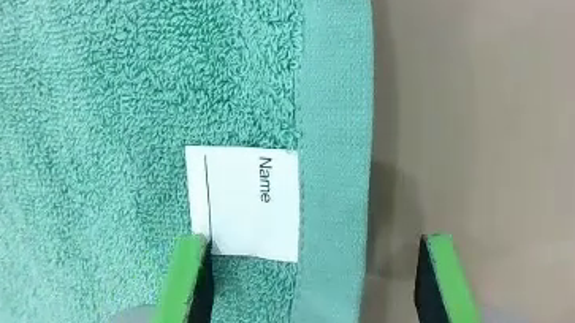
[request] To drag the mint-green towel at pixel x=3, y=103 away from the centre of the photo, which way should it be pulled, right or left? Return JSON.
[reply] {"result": "left"}
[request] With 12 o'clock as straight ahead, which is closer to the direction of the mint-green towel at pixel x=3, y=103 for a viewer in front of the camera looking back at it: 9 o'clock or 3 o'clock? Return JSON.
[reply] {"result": "3 o'clock"}
